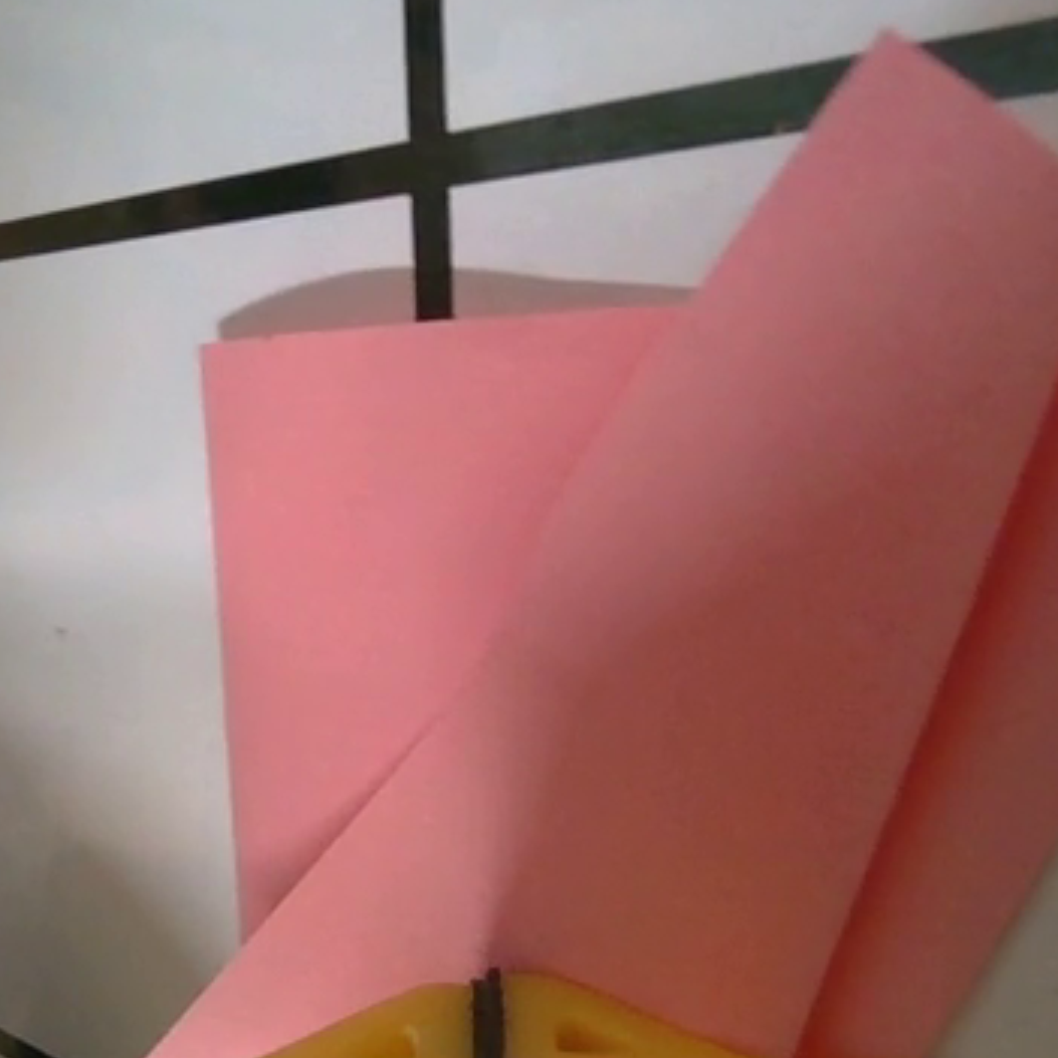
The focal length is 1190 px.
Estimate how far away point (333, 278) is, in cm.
9.9
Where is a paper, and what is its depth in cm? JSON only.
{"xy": [640, 806], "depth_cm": 8.6}
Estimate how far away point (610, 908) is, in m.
0.09
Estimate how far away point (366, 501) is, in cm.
9.9
